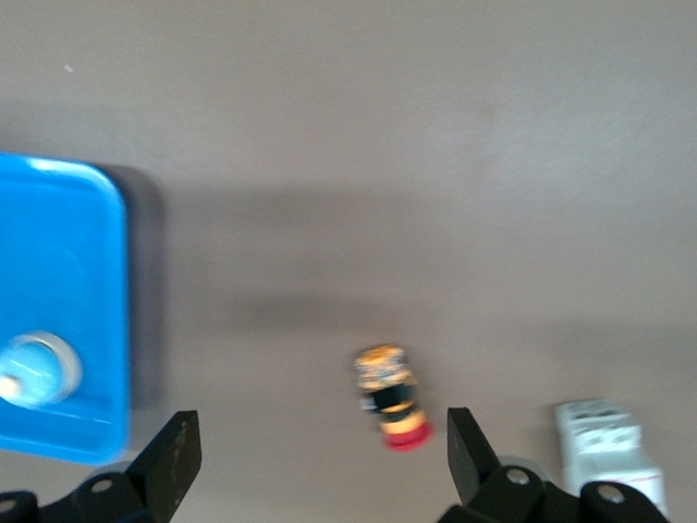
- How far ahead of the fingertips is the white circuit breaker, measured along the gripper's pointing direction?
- Ignoring sideways offset, the white circuit breaker is ahead of the fingertips along the approach axis by 11.8 cm.
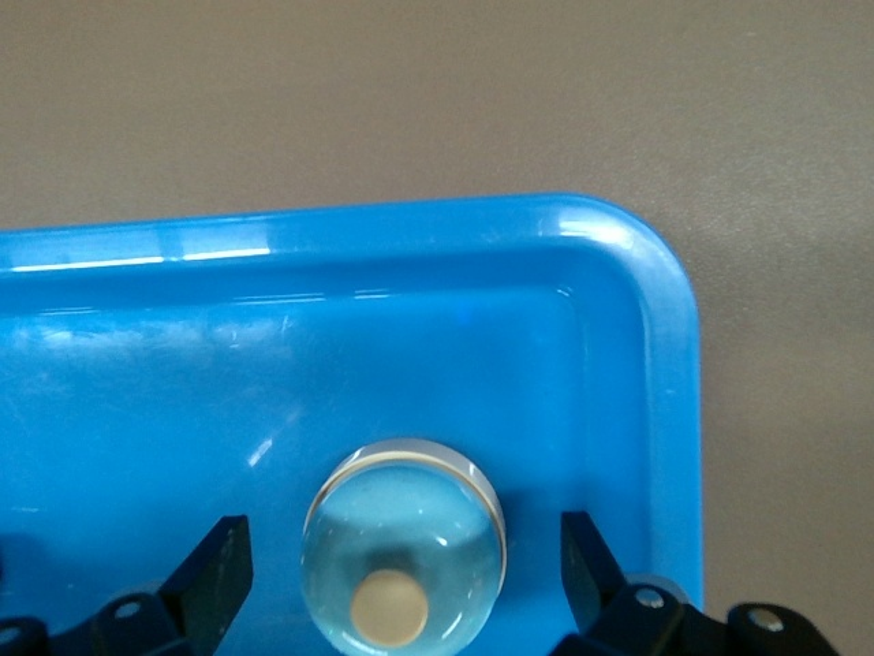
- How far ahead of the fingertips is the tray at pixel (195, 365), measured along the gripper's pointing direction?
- Ignoring sideways offset, the tray is ahead of the fingertips along the approach axis by 2.0 cm.
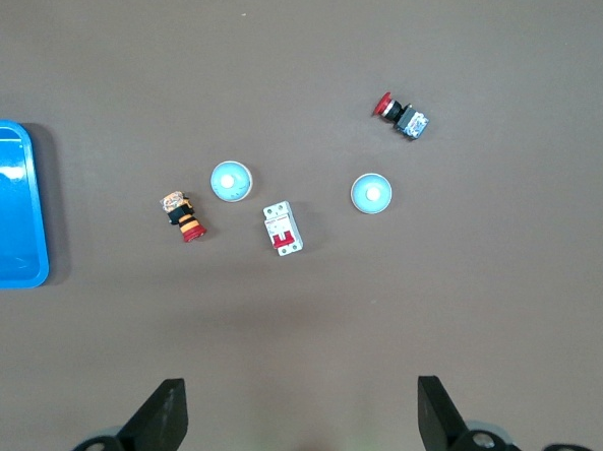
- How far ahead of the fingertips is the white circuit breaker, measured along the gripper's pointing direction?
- Ignoring sideways offset, the white circuit breaker is ahead of the fingertips along the approach axis by 41.8 cm.
